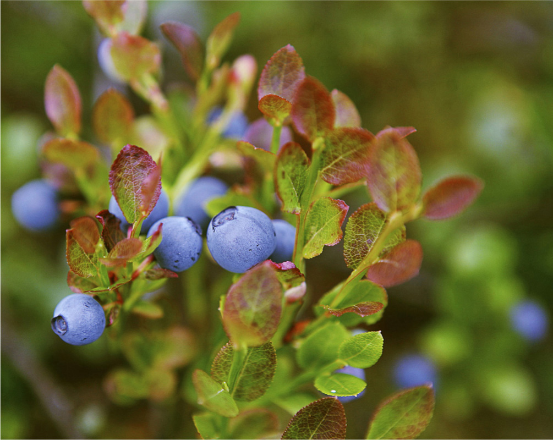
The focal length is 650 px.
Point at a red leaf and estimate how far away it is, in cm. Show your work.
Position in the image: (63, 102)
Endpoints: (55, 65), (69, 133)
Size in pixels = sqrt((69 - 55)^2 + (133 - 65)^2) = 69 px
Actual size ≈ 1.1 cm
Depth = focal length * actual size / size in pixels = 650 * 1.1 / 69 = 10.4 cm
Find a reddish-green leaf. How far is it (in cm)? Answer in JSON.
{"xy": [253, 307], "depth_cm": 6.9}
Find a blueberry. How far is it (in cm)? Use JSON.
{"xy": [240, 238], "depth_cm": 7.9}
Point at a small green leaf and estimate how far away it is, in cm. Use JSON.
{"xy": [323, 225], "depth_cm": 7.7}
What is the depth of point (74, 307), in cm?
7.8
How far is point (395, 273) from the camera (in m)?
0.073
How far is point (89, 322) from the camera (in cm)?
7.9
